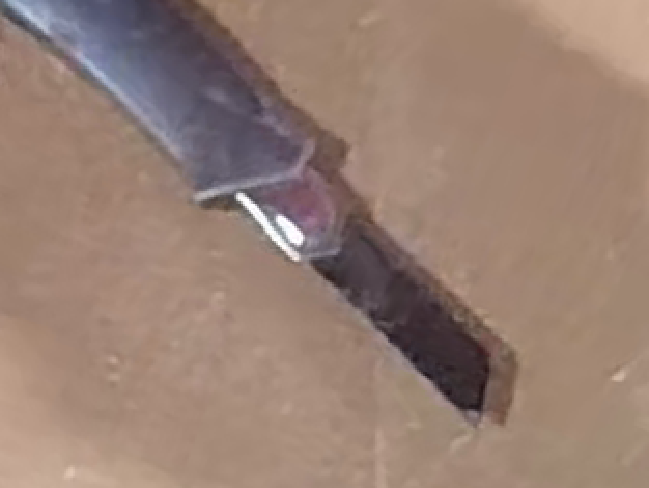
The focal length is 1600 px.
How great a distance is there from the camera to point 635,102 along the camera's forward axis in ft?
1.440

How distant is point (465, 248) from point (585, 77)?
0.205ft

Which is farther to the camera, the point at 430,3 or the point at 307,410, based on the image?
the point at 430,3

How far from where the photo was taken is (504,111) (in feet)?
1.424

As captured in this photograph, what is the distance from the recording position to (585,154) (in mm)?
430

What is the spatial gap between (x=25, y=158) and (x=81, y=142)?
15 mm

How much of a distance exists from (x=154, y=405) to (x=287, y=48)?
108mm

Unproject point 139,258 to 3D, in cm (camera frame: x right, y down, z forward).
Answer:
(-4.7, 0.4, 40.6)

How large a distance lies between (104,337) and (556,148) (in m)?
0.130

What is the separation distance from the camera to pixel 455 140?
1.407 ft

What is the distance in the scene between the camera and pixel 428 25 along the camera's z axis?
0.442 metres

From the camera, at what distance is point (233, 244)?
40.8 centimetres

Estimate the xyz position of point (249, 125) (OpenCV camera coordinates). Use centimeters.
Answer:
(-1.9, -3.0, 40.7)

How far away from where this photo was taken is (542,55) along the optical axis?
44.2 cm

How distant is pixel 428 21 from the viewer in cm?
44.2

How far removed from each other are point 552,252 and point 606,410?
4.4 centimetres

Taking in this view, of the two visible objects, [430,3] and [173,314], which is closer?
[173,314]

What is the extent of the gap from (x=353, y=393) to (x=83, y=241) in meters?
0.079

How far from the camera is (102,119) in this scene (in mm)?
422

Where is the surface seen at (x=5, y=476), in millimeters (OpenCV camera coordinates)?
(-77, 56, 378)
